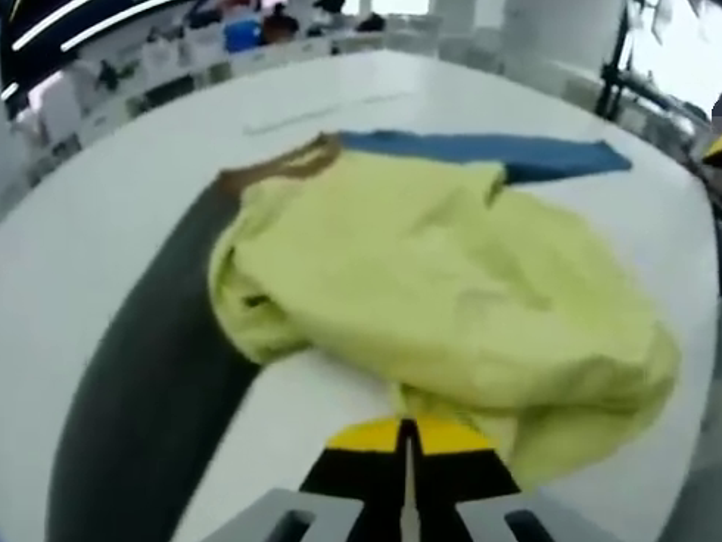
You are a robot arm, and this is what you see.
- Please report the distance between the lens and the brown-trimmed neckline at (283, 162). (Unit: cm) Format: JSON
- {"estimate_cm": 30.6}
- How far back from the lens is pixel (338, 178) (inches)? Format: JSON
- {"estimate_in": 11.1}
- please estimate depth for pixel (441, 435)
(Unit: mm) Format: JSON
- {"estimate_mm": 86}
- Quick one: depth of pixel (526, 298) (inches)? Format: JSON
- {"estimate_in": 7.0}
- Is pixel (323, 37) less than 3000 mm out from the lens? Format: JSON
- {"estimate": true}
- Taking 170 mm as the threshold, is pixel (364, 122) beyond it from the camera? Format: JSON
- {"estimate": true}
